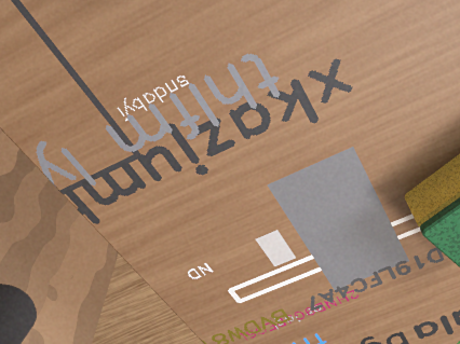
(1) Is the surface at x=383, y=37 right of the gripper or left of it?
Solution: Right, that's it.
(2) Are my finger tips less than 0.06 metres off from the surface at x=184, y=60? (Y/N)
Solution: N
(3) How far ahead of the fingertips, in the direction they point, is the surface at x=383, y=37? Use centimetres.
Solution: Estimated 14.8 centimetres.
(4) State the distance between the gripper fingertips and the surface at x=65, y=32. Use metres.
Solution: Close to 0.169 metres.
